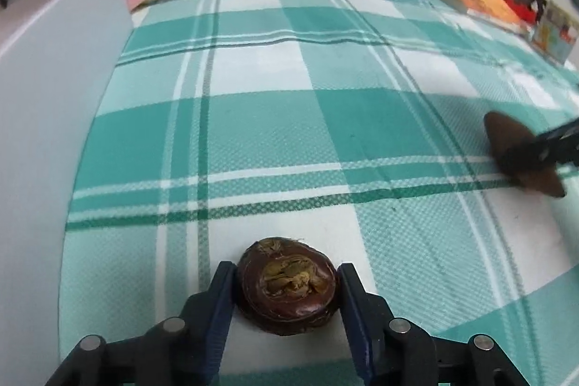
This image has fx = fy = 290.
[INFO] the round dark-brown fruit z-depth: 10.2 cm
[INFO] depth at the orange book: 38.1 cm
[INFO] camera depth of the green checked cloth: 18.9 cm
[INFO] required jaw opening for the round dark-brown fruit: 3.7 cm
